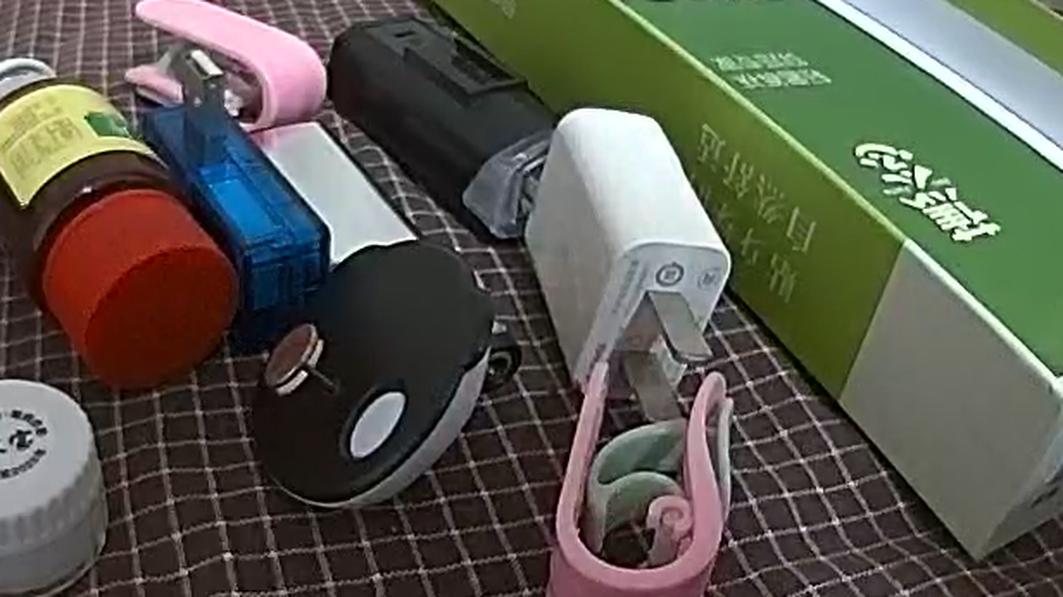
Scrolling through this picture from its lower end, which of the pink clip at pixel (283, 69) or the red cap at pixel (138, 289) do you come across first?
the red cap
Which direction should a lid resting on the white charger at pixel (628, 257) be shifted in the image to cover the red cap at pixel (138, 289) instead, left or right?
left
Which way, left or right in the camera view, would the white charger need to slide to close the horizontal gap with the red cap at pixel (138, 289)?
left
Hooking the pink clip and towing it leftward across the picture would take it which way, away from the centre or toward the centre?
away from the centre
